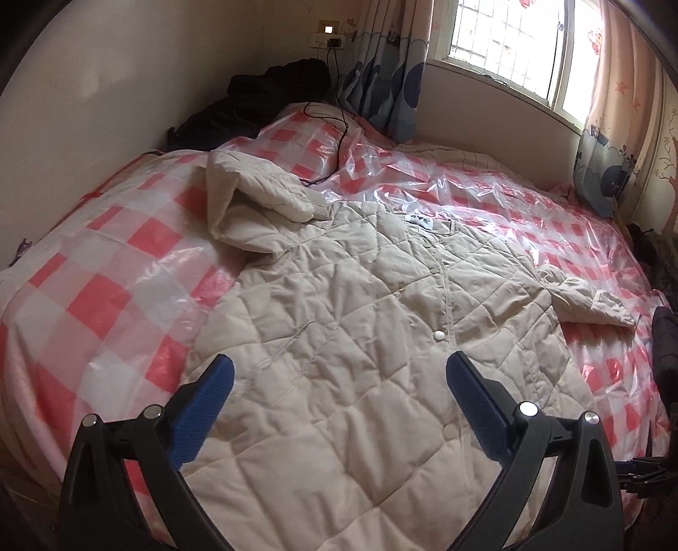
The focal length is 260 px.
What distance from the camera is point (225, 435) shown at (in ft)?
0.583

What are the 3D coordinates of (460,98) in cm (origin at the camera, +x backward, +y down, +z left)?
(-79.8, -76.8, -50.6)

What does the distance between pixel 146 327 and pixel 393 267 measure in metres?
0.334

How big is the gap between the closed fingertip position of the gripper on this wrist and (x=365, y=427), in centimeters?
11.8

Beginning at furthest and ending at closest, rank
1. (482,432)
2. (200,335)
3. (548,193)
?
1. (548,193)
2. (200,335)
3. (482,432)

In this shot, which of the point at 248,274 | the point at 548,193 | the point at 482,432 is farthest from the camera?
the point at 548,193

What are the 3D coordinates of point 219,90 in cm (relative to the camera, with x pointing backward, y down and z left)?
(-67.5, -69.0, 43.0)

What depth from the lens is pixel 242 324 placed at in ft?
0.825

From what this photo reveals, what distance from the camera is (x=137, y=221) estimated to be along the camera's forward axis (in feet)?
0.782

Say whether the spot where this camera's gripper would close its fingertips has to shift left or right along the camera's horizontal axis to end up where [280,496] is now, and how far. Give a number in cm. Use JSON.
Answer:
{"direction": "left", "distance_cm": 4.5}

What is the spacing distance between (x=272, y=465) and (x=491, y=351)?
27.8cm

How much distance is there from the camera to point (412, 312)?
0.318m

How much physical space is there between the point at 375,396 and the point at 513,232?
0.622 m

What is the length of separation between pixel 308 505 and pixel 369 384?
0.422 ft

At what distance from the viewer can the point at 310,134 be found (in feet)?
2.180

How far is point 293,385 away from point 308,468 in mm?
81

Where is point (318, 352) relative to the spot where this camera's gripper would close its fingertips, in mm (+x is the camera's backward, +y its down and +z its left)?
(-130, 36, 22)

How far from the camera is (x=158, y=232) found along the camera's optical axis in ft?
0.828

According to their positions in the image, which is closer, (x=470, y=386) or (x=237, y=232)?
(x=470, y=386)

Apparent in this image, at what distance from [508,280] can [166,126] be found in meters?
0.906

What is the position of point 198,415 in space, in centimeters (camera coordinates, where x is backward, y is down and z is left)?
(-7.3, 4.7, 4.9)

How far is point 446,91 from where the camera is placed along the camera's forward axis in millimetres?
792

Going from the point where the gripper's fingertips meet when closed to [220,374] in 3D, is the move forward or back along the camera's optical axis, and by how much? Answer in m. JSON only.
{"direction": "back", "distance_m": 0.035}

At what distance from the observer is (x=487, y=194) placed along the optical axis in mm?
693

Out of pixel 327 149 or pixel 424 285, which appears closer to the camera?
pixel 424 285

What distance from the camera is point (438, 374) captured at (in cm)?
23.9
